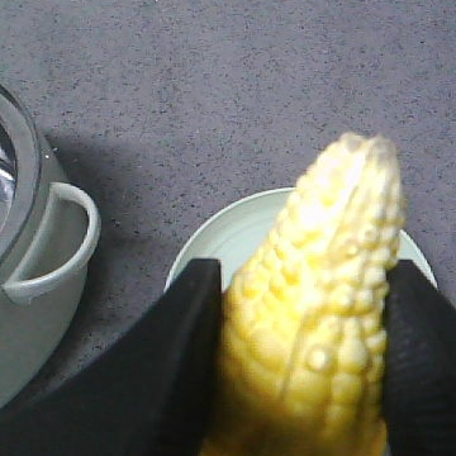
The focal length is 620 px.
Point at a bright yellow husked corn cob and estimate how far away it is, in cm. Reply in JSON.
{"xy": [302, 348], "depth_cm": 10.3}
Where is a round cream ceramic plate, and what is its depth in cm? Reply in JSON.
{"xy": [234, 232], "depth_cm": 50.2}
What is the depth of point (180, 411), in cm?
8.8
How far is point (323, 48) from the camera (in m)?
0.657
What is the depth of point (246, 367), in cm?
10.5
